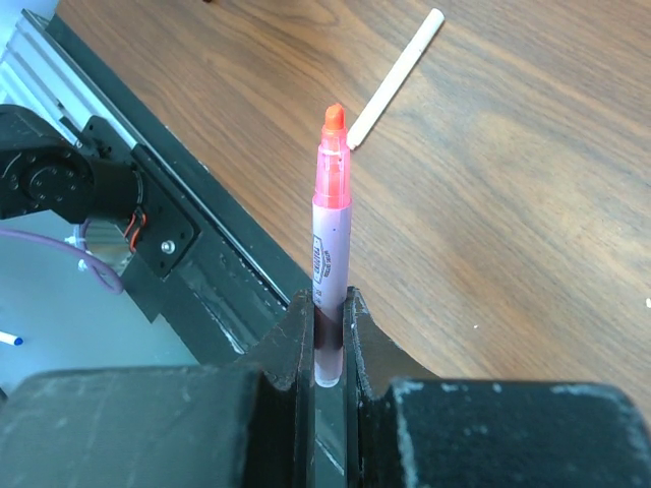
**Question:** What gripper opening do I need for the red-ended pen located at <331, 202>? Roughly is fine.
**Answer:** 0.01 m

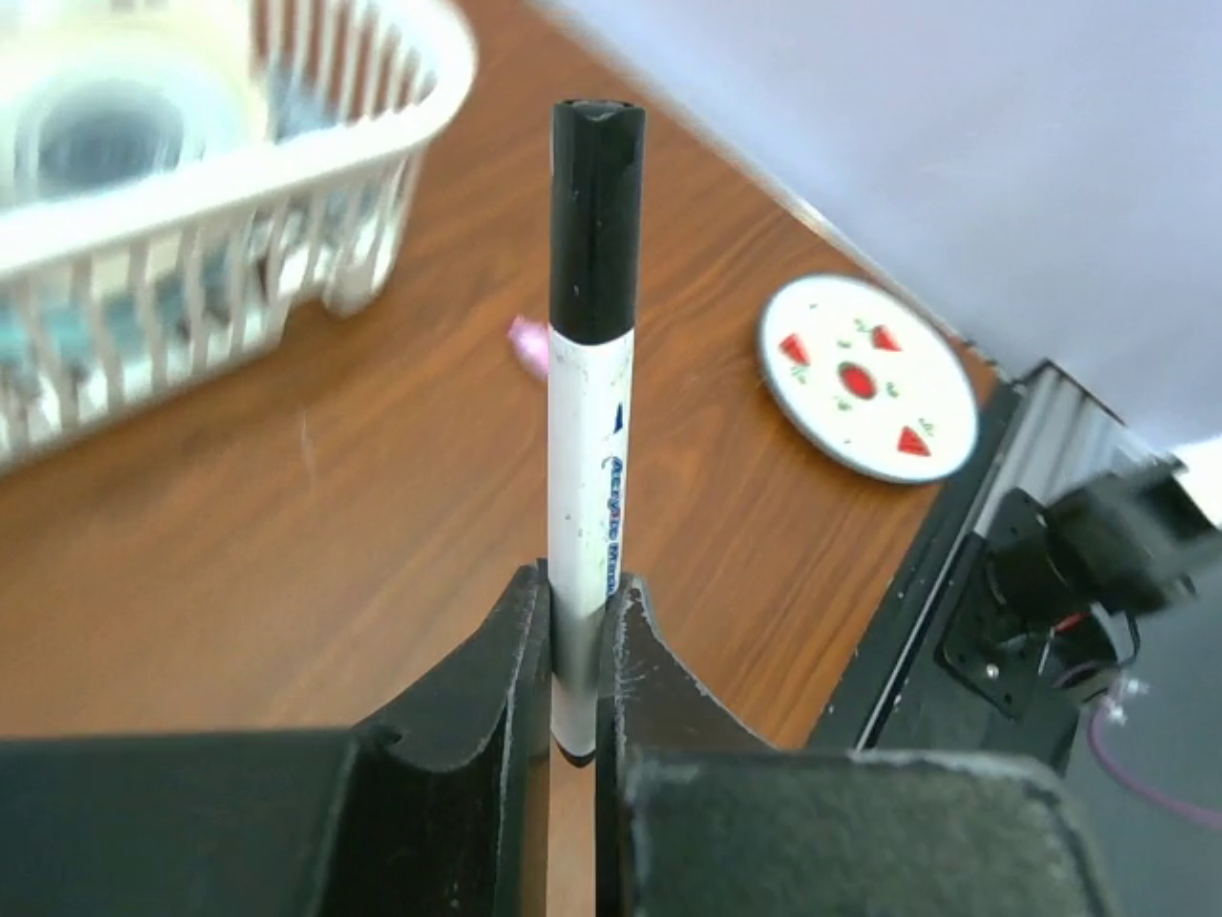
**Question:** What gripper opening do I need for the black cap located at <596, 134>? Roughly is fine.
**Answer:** 0.01 m

